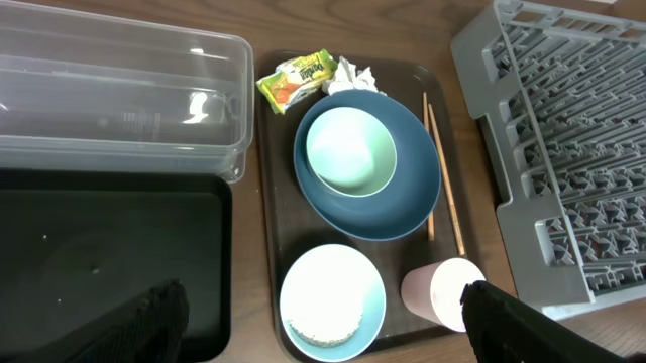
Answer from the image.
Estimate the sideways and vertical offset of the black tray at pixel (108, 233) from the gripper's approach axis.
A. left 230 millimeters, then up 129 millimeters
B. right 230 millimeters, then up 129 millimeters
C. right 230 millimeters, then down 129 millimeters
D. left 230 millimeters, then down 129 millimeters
D
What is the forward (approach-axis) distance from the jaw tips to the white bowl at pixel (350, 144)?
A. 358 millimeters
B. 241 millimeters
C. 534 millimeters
A
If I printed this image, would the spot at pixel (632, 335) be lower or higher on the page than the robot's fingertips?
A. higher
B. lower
B
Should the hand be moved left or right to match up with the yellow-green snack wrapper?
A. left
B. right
A
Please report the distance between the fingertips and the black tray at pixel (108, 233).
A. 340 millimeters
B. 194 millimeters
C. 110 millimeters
A
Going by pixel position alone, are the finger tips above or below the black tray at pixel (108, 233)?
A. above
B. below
B
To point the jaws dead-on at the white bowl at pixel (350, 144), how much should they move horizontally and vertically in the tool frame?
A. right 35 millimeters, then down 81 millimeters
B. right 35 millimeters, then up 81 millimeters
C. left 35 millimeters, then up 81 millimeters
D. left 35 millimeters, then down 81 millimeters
A
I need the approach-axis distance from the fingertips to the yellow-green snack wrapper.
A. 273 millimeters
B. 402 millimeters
B
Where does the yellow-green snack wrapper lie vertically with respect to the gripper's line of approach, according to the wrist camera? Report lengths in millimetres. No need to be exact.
Up 7 millimeters
